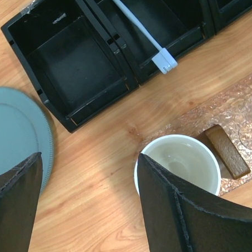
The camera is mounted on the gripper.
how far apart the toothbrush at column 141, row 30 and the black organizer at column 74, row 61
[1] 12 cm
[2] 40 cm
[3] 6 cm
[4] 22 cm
1
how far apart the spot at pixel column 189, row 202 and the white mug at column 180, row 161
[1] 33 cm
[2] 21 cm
2
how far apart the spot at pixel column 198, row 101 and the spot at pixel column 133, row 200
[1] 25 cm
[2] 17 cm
2
